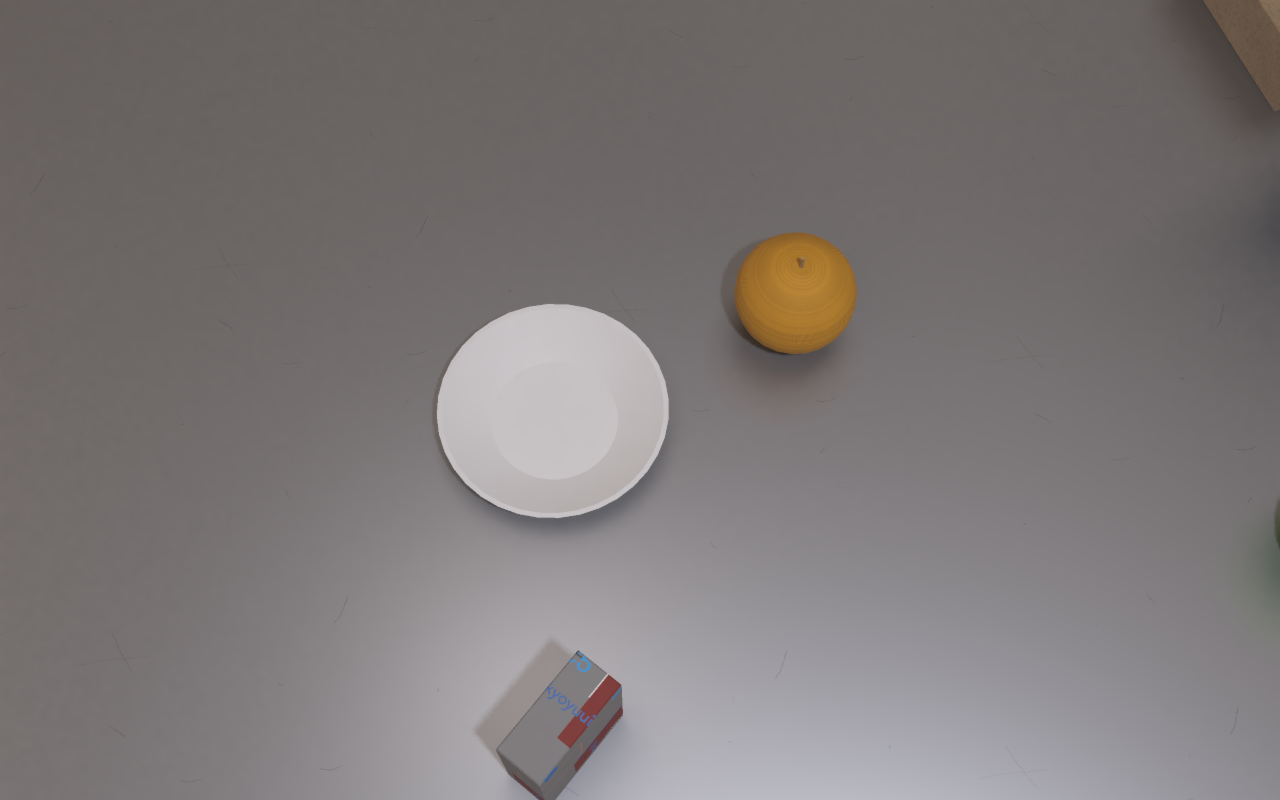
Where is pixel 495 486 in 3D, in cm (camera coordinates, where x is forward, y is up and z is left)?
(87.4, -5.2, 8.7)

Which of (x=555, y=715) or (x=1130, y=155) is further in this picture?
(x=1130, y=155)

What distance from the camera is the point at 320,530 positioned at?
2.889 ft

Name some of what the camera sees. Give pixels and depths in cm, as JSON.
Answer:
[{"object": "box", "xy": [562, 728], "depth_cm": 75.0}]

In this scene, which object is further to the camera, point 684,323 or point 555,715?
point 684,323

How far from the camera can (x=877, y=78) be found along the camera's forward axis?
1.010 metres

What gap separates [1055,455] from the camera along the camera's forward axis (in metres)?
0.901

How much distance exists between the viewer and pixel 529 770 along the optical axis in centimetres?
74.2

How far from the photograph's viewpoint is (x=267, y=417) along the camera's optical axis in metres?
0.909

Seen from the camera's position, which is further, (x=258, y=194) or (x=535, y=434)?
(x=258, y=194)

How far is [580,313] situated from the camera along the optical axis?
35.94 inches

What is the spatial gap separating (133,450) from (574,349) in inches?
11.01

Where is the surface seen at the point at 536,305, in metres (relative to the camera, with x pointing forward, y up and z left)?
(0.940, 0.061, 0.067)

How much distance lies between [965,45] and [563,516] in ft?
1.472

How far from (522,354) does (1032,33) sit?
43.2 centimetres

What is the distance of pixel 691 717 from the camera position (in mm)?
837

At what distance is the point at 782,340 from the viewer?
88.5 cm

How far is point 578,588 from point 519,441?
0.100 m
